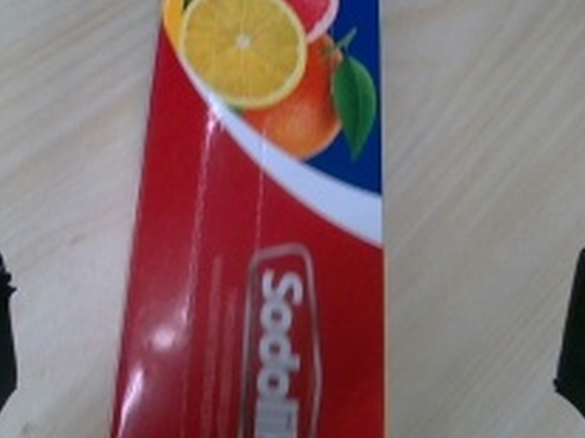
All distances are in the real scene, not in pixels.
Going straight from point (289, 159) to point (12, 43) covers ten centimetres.
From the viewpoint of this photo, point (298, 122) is thirteen centimetres away.
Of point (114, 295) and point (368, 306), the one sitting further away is point (114, 295).
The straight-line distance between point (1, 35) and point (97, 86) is three centimetres.
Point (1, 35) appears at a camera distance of eighteen centimetres.
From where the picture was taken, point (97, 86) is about eighteen centimetres away.
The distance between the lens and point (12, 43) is eighteen centimetres.
